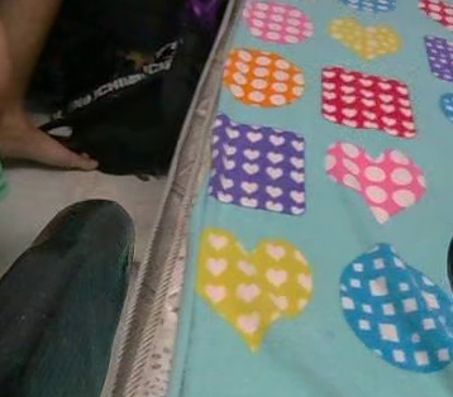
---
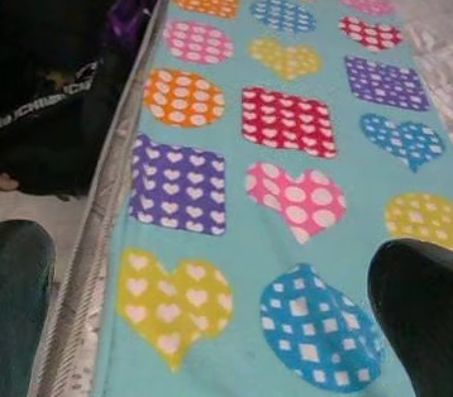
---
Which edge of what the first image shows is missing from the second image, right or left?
left
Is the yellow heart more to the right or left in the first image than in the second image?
right
